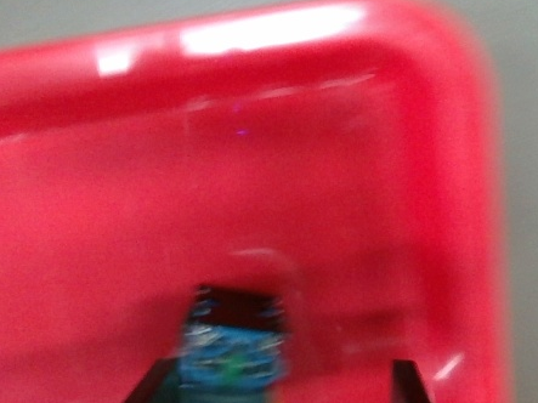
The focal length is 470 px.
* **sideways alignment to the red tray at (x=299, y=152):** 5 millimetres right
* **the red tray ahead of fingertips along the gripper's pointing direction:** 11 millimetres
* **the red tray vertical misalignment, end effector frame:** 79 millimetres up
